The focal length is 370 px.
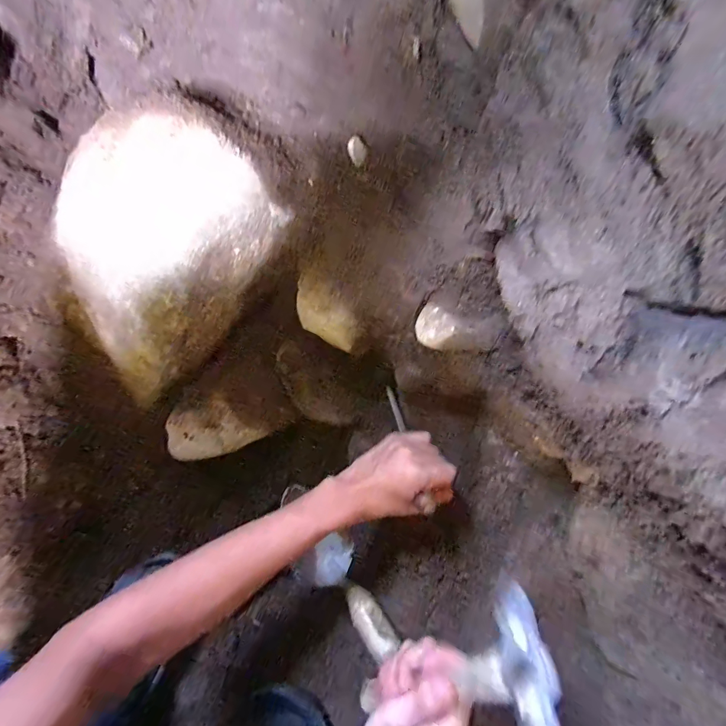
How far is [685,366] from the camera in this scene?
187mm

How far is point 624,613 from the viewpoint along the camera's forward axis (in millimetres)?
322

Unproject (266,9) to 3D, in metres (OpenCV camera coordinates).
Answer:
(-0.098, -0.362, 0.382)

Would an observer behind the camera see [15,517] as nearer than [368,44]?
No

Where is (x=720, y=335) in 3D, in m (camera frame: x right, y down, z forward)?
(0.166, -0.013, 0.173)

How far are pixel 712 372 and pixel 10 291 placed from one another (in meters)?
0.70

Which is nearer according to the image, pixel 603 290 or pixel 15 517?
pixel 603 290

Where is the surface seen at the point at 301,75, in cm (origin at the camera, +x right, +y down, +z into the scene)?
(-7.1, -32.9, 42.8)

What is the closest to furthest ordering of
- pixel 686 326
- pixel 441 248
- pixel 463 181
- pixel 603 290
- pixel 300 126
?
pixel 686 326 → pixel 603 290 → pixel 463 181 → pixel 441 248 → pixel 300 126

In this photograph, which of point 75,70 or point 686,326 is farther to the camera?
point 75,70

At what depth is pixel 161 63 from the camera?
0.43 meters

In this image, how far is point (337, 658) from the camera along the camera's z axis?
1.518 ft

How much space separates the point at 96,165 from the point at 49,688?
17.03 inches

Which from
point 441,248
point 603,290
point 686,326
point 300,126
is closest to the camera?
point 686,326

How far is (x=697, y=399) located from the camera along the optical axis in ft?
0.61

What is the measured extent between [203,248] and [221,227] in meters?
0.03

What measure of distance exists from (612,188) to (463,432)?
13.10 inches

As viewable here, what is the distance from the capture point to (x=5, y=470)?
449 millimetres

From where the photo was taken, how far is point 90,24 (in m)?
0.39

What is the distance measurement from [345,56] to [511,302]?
0.33m

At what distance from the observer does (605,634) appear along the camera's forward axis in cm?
33.6

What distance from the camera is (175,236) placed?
1.201 ft

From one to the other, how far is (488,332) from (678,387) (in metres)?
0.20
